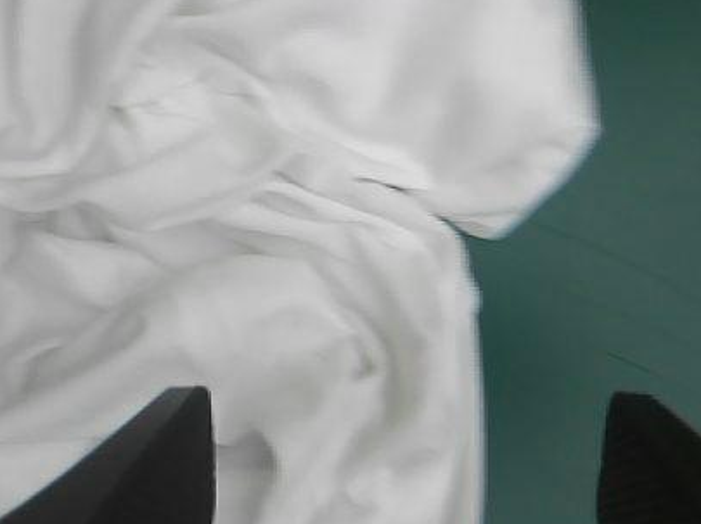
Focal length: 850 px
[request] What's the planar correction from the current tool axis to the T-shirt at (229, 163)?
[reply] 0.049 meters left and 0.005 meters up
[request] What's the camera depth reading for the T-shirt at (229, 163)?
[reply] 0.240 meters
